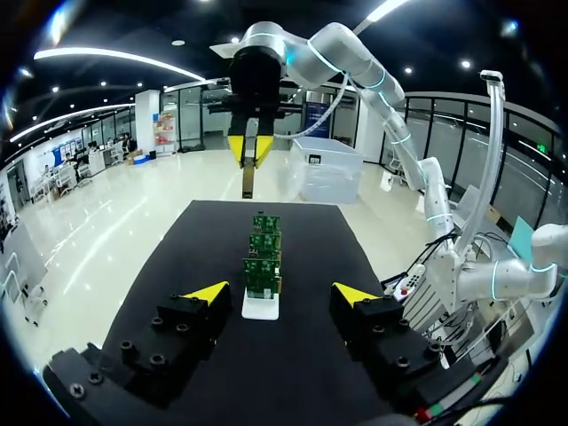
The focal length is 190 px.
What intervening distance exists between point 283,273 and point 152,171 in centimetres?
467.9

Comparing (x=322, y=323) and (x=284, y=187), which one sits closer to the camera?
(x=322, y=323)

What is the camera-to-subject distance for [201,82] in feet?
14.212

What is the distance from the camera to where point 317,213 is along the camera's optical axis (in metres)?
0.798

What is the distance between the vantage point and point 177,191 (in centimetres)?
269.1

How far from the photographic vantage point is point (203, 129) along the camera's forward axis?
4919mm

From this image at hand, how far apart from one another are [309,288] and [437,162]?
0.744 metres

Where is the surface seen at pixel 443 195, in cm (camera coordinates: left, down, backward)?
(-64.5, -8.4, -56.2)

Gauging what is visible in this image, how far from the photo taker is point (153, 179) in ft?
10.289

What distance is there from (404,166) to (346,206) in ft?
6.585

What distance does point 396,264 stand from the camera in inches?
62.72

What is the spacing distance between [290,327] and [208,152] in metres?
5.701

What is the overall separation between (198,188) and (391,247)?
2902 millimetres

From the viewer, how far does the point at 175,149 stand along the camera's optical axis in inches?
195.94

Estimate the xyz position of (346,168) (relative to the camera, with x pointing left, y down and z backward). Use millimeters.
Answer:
(-819, -647, -2378)

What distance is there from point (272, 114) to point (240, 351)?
0.412m

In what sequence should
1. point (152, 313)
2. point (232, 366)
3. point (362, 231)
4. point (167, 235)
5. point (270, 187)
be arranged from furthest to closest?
point (270, 187), point (362, 231), point (167, 235), point (152, 313), point (232, 366)

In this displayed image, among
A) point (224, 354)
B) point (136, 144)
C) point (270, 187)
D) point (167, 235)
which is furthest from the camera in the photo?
point (136, 144)

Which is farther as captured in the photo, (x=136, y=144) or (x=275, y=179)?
(x=136, y=144)

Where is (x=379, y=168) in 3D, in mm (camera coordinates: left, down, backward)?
(-2979, -1528, -5297)

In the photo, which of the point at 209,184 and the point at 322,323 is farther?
the point at 209,184

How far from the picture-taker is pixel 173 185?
9.592ft

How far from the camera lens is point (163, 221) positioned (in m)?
1.949
